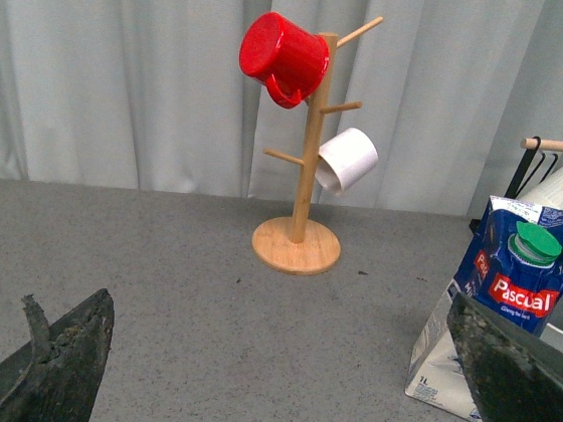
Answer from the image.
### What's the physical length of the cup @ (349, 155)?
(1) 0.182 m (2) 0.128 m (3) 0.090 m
3

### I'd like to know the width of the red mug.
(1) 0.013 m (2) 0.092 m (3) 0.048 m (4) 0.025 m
2

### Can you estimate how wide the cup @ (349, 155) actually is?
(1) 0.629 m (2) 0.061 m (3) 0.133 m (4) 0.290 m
2

